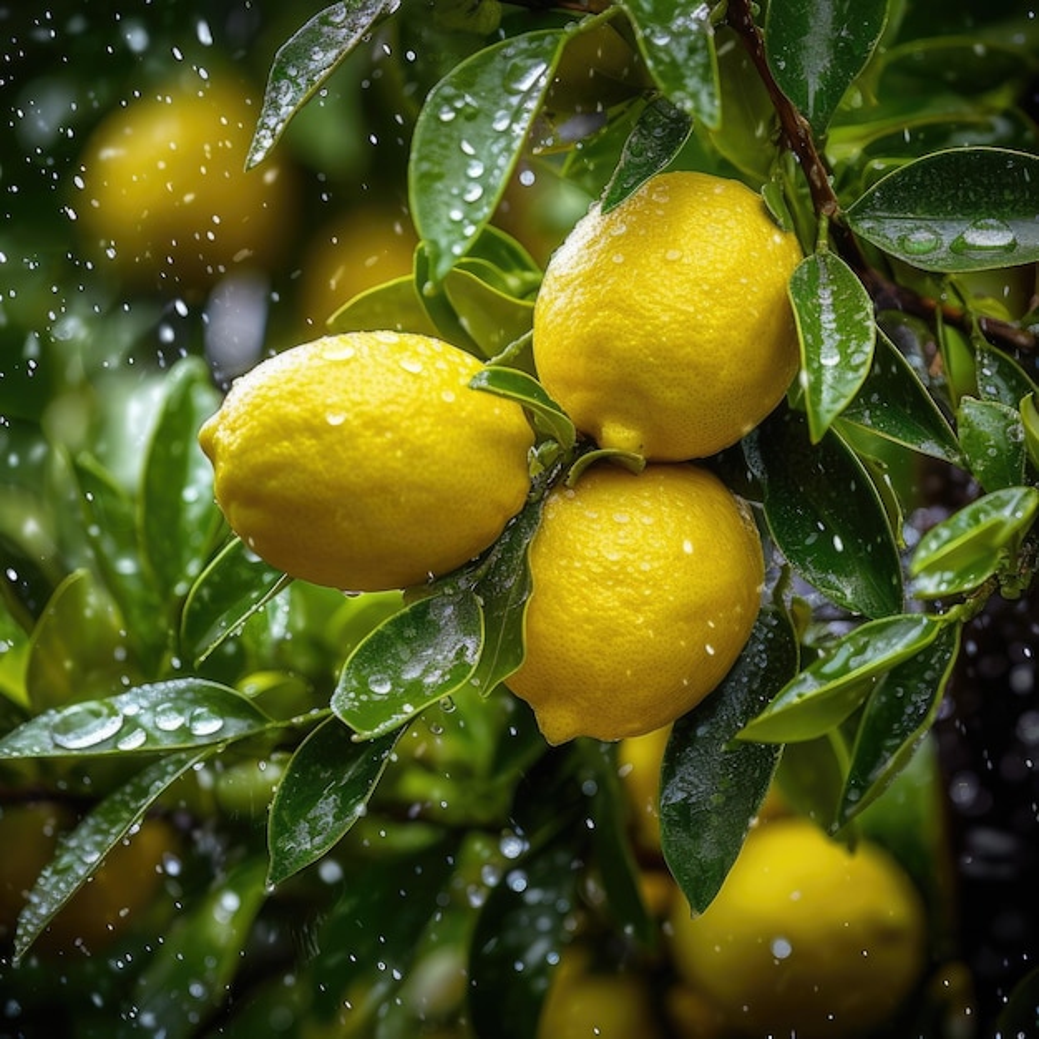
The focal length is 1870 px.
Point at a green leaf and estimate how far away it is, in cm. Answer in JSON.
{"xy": [721, 764], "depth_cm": 52.2}
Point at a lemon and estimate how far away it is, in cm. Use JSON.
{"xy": [369, 458], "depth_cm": 46.1}
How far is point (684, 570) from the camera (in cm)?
48.2
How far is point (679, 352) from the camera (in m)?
0.468
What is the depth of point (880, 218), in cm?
50.0
